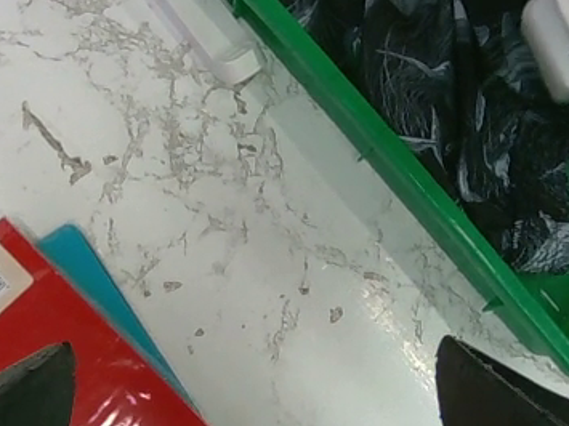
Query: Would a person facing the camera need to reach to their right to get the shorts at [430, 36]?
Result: No.
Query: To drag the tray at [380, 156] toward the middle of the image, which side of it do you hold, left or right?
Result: Left.
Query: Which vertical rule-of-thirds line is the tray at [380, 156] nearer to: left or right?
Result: Right.
